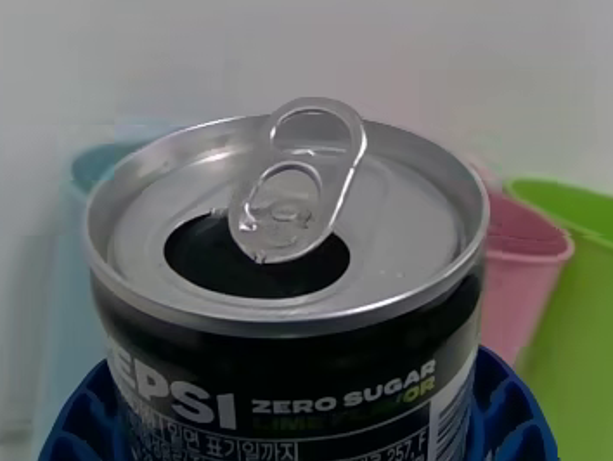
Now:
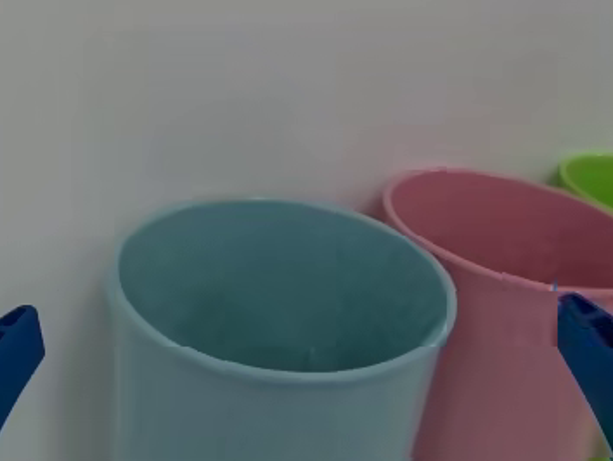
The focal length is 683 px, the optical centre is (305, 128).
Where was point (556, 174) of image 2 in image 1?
[504, 184]
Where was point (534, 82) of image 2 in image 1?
[485, 90]
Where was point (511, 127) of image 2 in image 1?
[461, 129]
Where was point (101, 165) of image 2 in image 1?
[72, 88]
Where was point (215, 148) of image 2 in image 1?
[177, 93]
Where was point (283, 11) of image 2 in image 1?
out of view
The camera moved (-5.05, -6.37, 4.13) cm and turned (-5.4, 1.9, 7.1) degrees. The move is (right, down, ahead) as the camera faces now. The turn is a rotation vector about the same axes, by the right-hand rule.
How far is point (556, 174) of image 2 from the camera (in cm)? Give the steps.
In image 1: (504, 184)
Lens distortion: small
With the camera's turn undone = (504, 184) rotated by (5.4, -1.9, -7.1) degrees = (481, 96)
Disparity in y = 96 - 174 = -78 px
Pixels from centre = 96 - 128 = -32 px
Depth = (focal length * move down - pixels from centre * move ahead) / disparity = (683 * (-6.37) - (-32) * 4.13) / (-78) = (-4350.71 - (-132.16)) / (-78) = -4218.55 / (-78) = 54.1 cm
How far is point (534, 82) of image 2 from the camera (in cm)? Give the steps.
In image 1: (485, 90)
Lens distortion: small
With the camera's turn undone = (485, 90) rotated by (5.4, -1.9, -7.1) degrees = (453, 5)
Disparity in x = 453 - 534 = -81 px
Pixels from centre = 453 - 305 = 148 px
Depth = (focal length * move right - pixels from centre * move ahead) / disparity = (683 * (-5.05) - 148 * 4.13) / (-81) = (-3449.15 - 611.24) / (-81) = -4060.39 / (-81) = 50.1 cm
